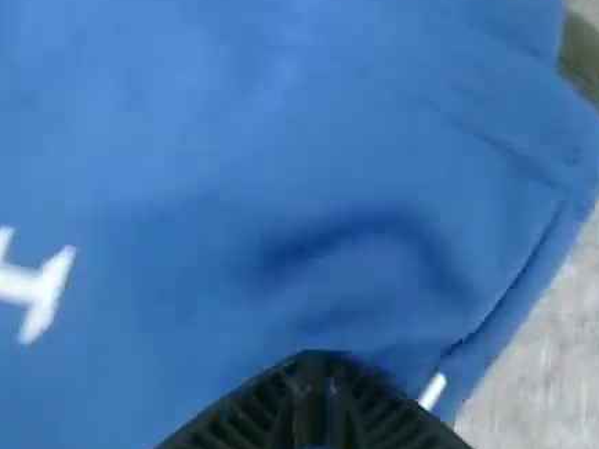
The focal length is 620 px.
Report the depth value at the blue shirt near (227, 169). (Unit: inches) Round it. Approximately 5 inches.
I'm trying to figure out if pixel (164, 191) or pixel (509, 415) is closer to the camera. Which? Pixel (164, 191), I think.
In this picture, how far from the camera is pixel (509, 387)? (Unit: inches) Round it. About 9 inches from the camera.
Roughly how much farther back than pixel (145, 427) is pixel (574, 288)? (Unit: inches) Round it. Around 3 inches, I think.
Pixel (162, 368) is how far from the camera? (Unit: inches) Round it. The depth is 5 inches.
